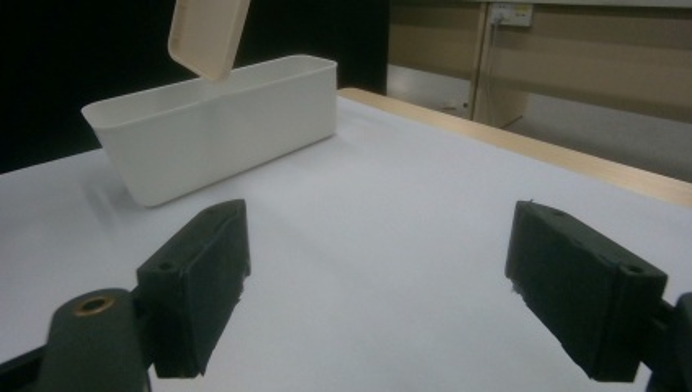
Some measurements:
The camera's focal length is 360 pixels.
Q1. hey which is further back, the bin @ column 221, row 136 or point column 345, row 33
A1. point column 345, row 33

Q2. distance from camera to point column 554, row 79, in cm? Just the number.
A2. 143.5

Q3. What is the true 3D distance from the bin @ column 221, row 136 to point column 554, row 79, in cm? Just the number.
A3. 150.0

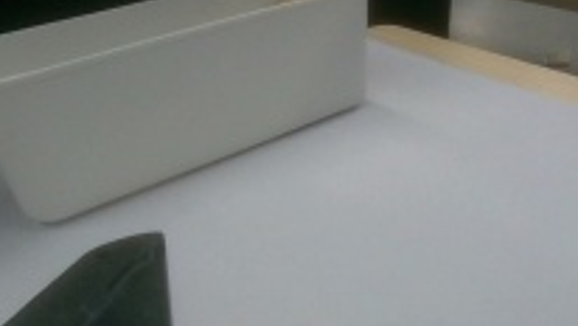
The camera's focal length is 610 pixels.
Q4. hey which is further back, the long white bin @ column 161, row 91 or the white sheet @ column 413, row 254
A4. long white bin

Q5. distance from camera to point column 559, row 113, in cm? Just the number.
A5. 43.8

Q6. What is the true 3D distance from the long white bin @ column 161, row 91 to point column 214, row 15, in cm? Just the number.
A6. 13.0

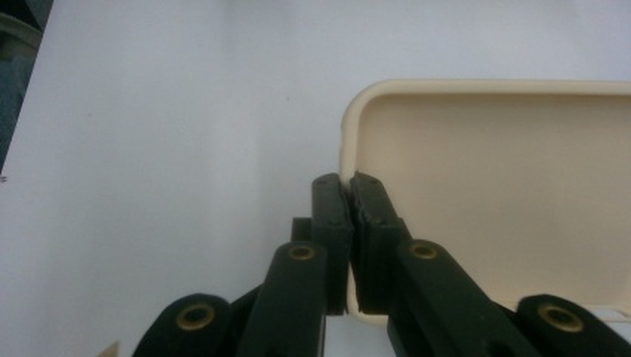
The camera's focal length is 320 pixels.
Q7. hey which is further back, point column 98, row 109 or point column 484, row 98
A7. point column 98, row 109

Q8. distance from camera to the lid @ column 505, row 194, in cm? Just the number.
A8. 9.4

Q9. What is the true 3D distance from point column 29, row 150 to the lid @ column 505, row 194, in cm? Just the number.
A9. 22.0

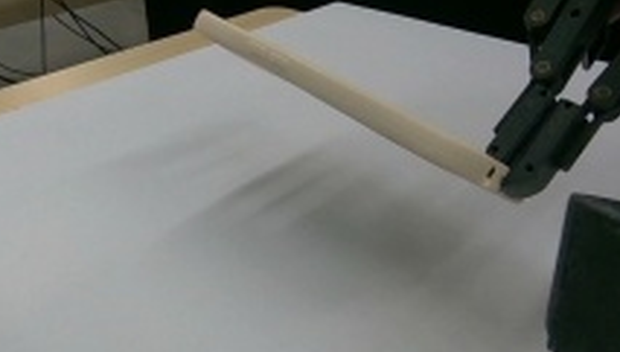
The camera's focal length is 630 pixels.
Q10. hey which is further back, point column 350, row 283 or point column 592, row 114
A10. point column 350, row 283

Q11. distance from camera to the lid @ column 339, row 91, in cm? Just the number.
A11. 27.4

Q12. What is the true 3D distance from point column 1, row 170 to the lid @ column 339, row 91, in cm? Just the number.
A12. 23.4

